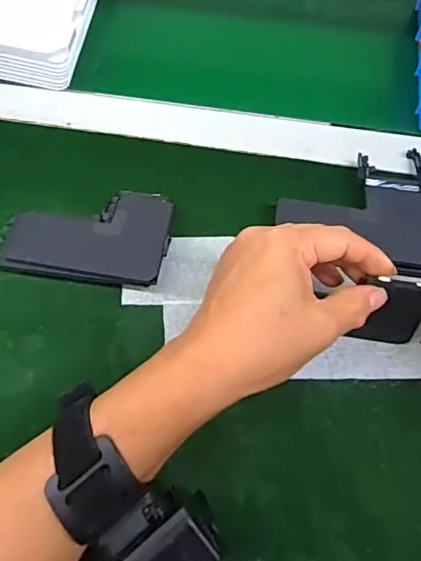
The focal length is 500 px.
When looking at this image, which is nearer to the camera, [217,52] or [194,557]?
[194,557]

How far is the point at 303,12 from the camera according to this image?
1.648ft

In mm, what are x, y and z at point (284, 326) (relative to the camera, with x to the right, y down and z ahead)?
(37, 18, 265)

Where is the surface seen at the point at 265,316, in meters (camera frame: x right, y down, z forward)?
(0.027, 0.014, 0.264)

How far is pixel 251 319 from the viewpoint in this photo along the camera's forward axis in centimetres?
26.5

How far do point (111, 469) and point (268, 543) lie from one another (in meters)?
0.113

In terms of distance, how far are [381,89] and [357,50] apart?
5.1cm

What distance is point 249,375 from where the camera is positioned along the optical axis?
0.269m

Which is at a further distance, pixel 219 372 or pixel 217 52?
pixel 217 52

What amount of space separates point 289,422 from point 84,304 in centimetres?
15.4

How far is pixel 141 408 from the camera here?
26.7cm

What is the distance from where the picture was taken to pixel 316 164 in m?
0.403

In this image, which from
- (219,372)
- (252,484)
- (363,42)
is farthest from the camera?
(363,42)

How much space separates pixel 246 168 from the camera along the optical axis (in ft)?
1.328

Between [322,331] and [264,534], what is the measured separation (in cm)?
12.4

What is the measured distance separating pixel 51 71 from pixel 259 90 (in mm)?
257

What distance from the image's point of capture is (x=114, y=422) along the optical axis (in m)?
0.267

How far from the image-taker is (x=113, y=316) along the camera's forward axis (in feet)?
1.195

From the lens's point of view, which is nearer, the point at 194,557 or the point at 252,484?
the point at 194,557

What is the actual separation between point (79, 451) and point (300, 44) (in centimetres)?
45.9

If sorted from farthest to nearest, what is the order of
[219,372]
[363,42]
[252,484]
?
[363,42]
[252,484]
[219,372]

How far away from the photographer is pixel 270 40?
528mm

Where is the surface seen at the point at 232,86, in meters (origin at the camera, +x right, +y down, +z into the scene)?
(0.026, -0.233, 0.561)
